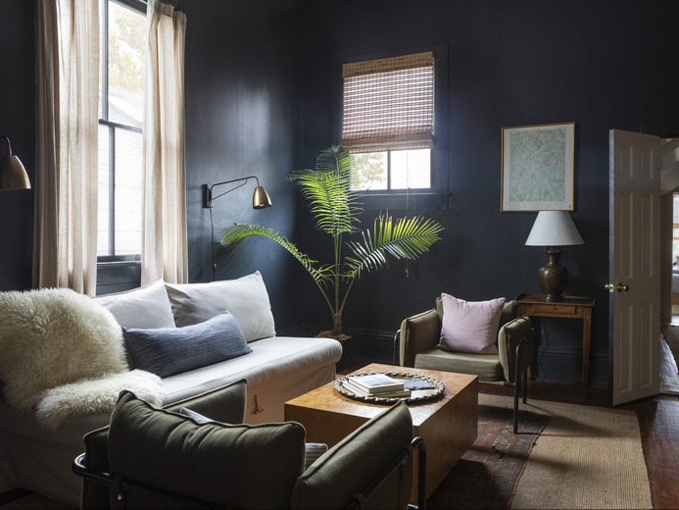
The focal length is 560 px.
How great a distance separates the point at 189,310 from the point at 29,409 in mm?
1206

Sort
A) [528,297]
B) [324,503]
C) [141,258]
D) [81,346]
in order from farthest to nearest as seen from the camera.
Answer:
1. [528,297]
2. [141,258]
3. [81,346]
4. [324,503]

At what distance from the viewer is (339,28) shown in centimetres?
557

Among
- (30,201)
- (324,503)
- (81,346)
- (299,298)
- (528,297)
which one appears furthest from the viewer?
(299,298)

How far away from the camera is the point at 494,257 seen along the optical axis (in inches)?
196

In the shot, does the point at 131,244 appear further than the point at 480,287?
No

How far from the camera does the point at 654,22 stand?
14.5ft

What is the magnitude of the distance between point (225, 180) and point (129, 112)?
105 centimetres

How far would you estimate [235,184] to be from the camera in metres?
4.77

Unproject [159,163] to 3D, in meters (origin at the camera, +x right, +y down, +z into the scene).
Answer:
(-1.25, -0.63, 3.85)

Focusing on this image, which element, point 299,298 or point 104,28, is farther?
point 299,298

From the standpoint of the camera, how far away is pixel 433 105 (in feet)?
17.0

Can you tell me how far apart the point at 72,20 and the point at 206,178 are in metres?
1.52

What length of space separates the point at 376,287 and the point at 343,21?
2660 mm

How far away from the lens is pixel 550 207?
15.6ft

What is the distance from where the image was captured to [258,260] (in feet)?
16.7

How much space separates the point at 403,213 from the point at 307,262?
3.51 feet

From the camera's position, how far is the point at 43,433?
7.71ft

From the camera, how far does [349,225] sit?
17.1 feet

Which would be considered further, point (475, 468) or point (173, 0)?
point (173, 0)

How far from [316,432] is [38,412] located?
1.19 m

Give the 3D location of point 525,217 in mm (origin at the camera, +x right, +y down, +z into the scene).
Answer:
(1608, -326, 4857)

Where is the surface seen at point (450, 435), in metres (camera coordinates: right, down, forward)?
(0.54, 0.88, 2.74)
